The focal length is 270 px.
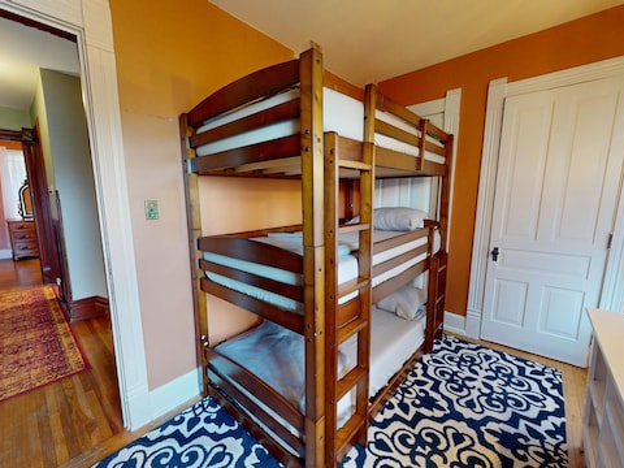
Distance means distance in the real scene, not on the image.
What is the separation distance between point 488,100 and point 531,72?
1.01 feet

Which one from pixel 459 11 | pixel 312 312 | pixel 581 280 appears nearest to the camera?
pixel 312 312

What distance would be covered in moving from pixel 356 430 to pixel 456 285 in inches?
74.1

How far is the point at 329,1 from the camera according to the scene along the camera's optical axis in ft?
5.80

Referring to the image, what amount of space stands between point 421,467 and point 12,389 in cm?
273

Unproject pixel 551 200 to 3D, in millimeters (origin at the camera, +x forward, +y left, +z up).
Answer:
(2315, -1881, 263)

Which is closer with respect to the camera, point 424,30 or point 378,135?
point 378,135

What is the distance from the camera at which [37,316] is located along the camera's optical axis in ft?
9.15

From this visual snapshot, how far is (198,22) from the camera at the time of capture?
1.63 meters

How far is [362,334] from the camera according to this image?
1399 mm

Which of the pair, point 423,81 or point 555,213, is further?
point 423,81

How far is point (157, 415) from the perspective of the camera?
1615 mm

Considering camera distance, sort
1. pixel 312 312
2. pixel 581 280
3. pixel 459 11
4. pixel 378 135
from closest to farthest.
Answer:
pixel 312 312
pixel 378 135
pixel 459 11
pixel 581 280

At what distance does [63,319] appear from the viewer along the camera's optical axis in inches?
110

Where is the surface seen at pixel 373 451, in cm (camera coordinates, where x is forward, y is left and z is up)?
(148, -32, -118)

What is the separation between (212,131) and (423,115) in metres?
2.23

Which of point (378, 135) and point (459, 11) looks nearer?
point (378, 135)

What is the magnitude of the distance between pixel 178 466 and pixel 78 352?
166 centimetres

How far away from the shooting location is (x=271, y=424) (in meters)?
1.40

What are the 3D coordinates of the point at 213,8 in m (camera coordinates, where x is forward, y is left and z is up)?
(1.71, 0.66, 1.49)

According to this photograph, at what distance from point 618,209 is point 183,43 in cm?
316

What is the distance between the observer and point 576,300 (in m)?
2.32

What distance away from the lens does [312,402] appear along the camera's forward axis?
1191 millimetres
